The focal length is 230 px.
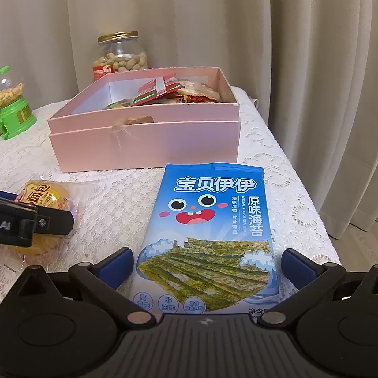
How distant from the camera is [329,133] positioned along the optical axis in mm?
477

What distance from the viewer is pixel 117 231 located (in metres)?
0.174

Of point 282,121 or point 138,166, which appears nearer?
point 138,166

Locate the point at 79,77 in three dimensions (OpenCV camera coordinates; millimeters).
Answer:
(-281, -282, 482)

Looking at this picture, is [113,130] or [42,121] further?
[42,121]

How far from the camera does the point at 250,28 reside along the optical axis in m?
0.377

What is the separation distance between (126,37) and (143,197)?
0.365m

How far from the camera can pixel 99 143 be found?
0.218 meters

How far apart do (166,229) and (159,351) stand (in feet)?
0.314

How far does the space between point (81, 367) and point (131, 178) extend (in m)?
0.200

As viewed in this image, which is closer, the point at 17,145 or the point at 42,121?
the point at 17,145

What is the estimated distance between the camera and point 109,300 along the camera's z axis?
63mm

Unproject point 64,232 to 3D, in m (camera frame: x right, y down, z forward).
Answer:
(-0.093, 0.031, 0.150)

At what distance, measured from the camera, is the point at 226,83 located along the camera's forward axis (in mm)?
266

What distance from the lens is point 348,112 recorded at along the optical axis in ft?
1.462

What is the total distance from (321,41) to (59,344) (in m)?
0.578

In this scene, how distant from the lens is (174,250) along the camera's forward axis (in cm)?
12.7
